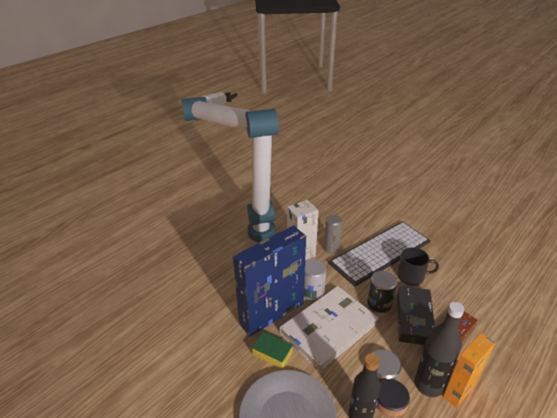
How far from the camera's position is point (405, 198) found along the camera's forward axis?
1804 mm

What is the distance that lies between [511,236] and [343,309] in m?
0.73

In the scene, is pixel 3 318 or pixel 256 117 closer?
pixel 256 117

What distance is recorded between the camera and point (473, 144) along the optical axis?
2130mm

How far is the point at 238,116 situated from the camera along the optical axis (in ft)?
4.36

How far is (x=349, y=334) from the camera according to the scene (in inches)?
49.62

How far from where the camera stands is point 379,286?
1.29m

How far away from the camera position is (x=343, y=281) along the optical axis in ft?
4.77

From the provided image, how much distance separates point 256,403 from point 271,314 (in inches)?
10.05

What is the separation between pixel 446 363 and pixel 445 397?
0.14 meters

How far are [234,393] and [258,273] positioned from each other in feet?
1.02

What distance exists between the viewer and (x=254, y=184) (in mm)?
1445

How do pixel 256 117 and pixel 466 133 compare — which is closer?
pixel 256 117

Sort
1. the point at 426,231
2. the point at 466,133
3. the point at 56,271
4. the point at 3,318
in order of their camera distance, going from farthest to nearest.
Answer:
the point at 466,133 > the point at 426,231 > the point at 56,271 > the point at 3,318

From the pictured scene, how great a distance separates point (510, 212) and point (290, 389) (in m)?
1.12

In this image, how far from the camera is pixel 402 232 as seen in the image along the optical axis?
5.310ft

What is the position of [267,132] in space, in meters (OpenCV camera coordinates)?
(-0.031, -0.214, 1.276)

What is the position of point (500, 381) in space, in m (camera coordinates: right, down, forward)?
(0.576, 0.448, 1.176)

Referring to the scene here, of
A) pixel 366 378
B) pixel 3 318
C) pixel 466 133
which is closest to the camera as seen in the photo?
pixel 366 378

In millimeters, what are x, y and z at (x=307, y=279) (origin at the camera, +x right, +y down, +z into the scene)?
(86, 207, 1337)

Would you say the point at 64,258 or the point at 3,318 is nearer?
the point at 3,318

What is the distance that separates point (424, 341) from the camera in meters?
1.25

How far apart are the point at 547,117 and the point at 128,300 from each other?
222.2cm
